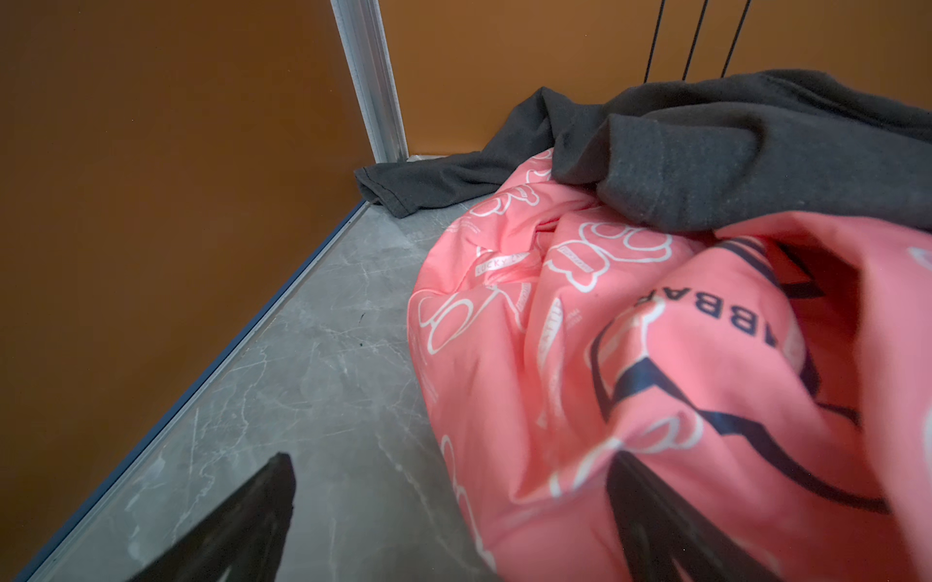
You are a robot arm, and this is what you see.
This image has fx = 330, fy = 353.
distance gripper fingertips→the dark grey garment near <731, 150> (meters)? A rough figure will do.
Distance is 0.16 m.

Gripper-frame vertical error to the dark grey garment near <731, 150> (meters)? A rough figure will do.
Go 0.07 m up.

